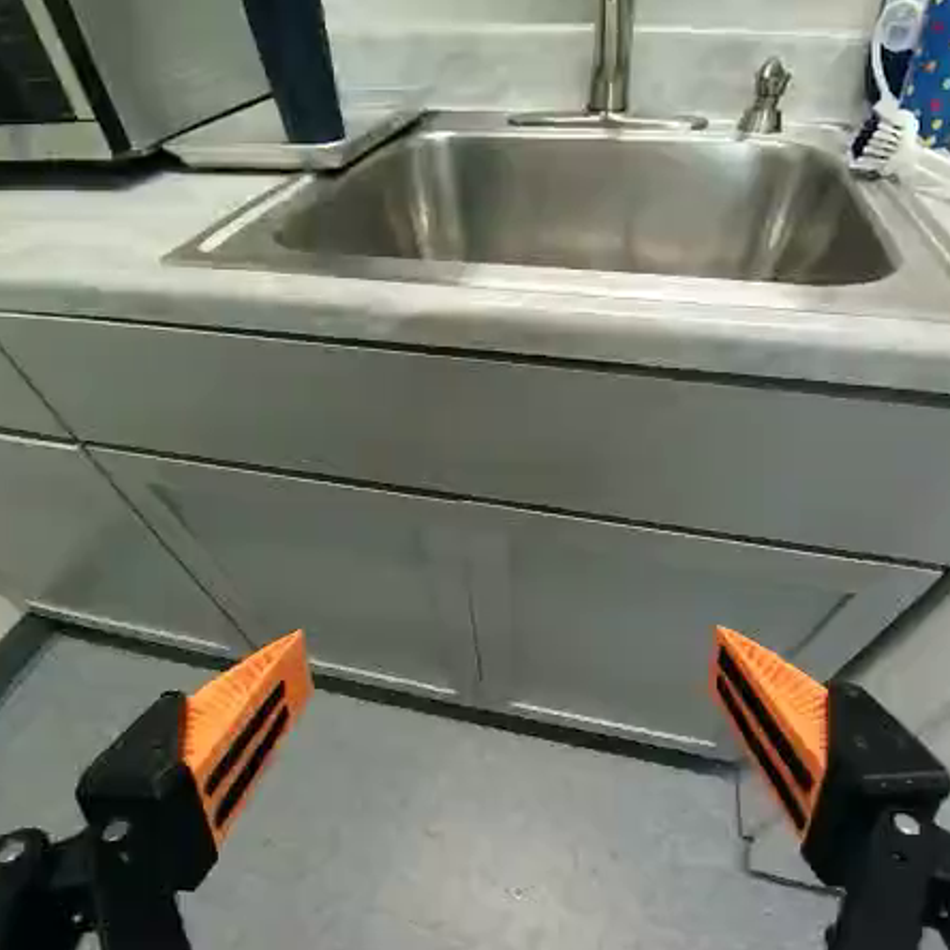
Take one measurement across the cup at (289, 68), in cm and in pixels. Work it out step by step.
Actual span: about 7.1 cm
Opposite edges: (266, 73), (329, 62)
Apparent span = sqrt((329 - 266)^2 + (73 - 62)^2) = 64 px
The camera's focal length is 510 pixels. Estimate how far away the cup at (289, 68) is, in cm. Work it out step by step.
Distance = focal length * actual span / apparent span = 510 * 7.1 / 64 = 56.6 cm
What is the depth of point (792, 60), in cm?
64.1
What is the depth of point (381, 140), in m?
0.62
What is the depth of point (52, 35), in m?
0.45
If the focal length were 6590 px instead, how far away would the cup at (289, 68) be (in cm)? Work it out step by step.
Distance = focal length * actual span / apparent span = 6590 * 7.1 / 64 = 731.1 cm
